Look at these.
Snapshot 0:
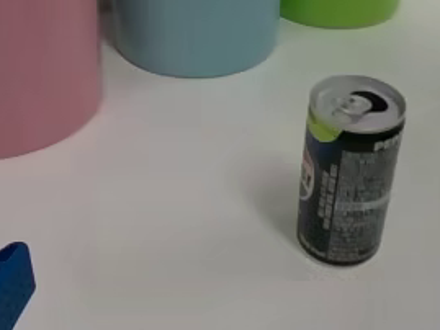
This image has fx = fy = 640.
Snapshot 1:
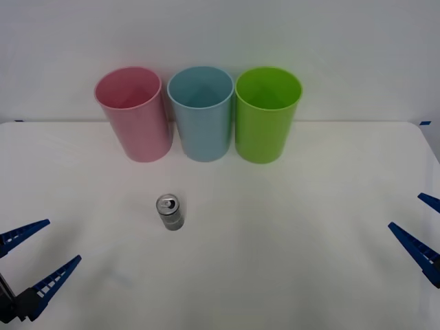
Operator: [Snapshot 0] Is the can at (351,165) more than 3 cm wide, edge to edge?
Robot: yes
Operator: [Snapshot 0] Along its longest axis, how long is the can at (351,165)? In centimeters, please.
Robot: Somewhere around 11.1 cm.
